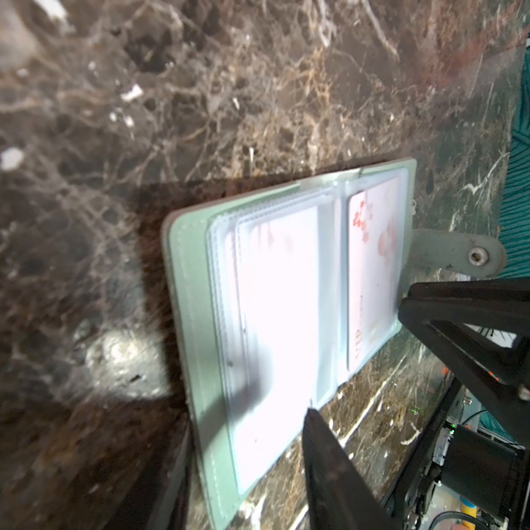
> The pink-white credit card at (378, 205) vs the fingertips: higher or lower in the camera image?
Higher.
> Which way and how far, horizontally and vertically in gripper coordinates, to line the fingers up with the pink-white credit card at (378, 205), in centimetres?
Right 7.1 cm / up 4.1 cm.
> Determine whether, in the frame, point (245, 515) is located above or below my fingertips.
Below.
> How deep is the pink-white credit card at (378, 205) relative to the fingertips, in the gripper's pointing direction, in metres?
About 0.086 m.
